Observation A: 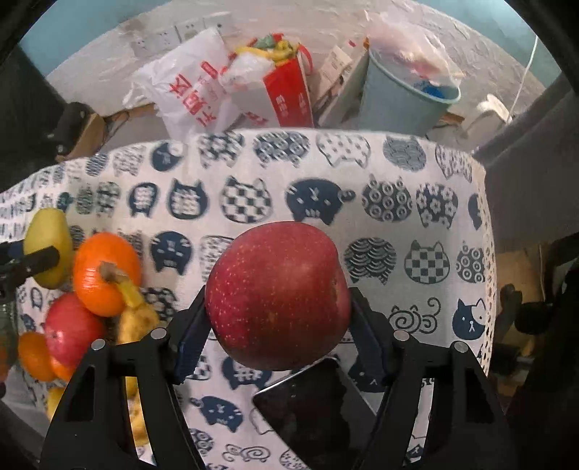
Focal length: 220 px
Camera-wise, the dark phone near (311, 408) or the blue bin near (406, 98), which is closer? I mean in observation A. the dark phone
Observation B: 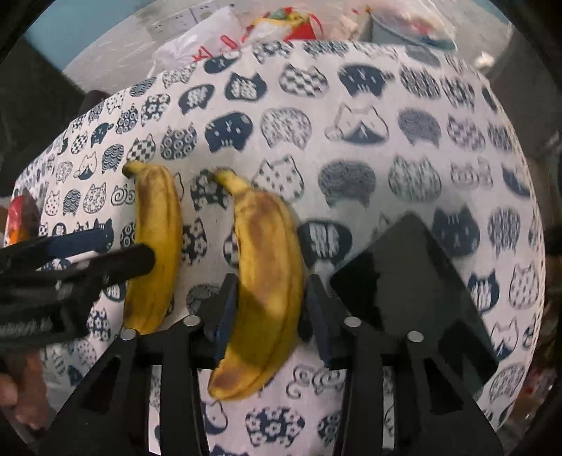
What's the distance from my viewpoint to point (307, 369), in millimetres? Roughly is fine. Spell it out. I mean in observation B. one hundred eight millimetres
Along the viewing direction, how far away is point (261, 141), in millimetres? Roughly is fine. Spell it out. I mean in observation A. one hundred sixty-one millimetres
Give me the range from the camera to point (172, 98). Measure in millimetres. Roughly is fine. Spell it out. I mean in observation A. four hundred fifty-one millimetres
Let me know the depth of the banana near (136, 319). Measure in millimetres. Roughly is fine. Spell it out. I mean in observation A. one hundred twenty-six millimetres
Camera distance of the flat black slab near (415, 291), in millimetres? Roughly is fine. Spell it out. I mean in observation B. one hundred one millimetres
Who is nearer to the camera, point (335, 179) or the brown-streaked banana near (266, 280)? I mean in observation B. the brown-streaked banana near (266, 280)
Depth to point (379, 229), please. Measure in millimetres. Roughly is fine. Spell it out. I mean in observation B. one hundred nineteen millimetres
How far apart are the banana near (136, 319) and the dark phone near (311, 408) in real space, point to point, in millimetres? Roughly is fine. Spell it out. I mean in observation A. one hundred forty-three millimetres
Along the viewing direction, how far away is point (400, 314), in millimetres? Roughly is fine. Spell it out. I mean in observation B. one hundred millimetres
